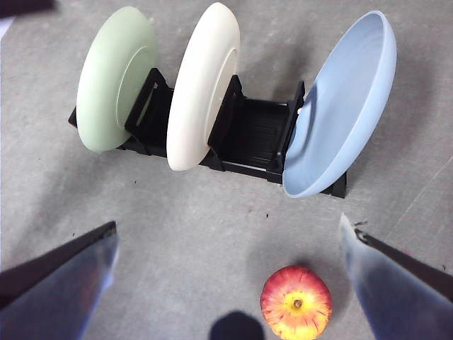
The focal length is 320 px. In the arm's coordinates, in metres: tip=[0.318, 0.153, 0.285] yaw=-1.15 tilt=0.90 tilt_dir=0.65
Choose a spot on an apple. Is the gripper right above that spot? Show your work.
Apple: pixel (296, 304)
Going straight down, the gripper lands at: (289, 293)
Offset right in the picture: about 0.006 m
Offset up in the picture: about -0.009 m
Picture right, in the arm's axes = (cos(yaw), sin(yaw)) = (cos(-1.15), sin(-1.15)) = (0.408, -0.913)
Picture up, in the arm's axes = (-sin(yaw), cos(yaw)) = (0.913, 0.408)
Move = offset right * picture right + offset up * picture up = 0.006 * (0.408, -0.913) + (-0.009) * (0.913, 0.408) = (-0.006, -0.009) m
Goal = tip + move = (0.318, 0.153) + (-0.006, -0.009) = (0.312, 0.144) m
Length of the move = sqrt((-0.006)^2 + (-0.009)^2) = 0.011 m
Lined up (within 0.02 m)? 0.011 < 0.02, so yes
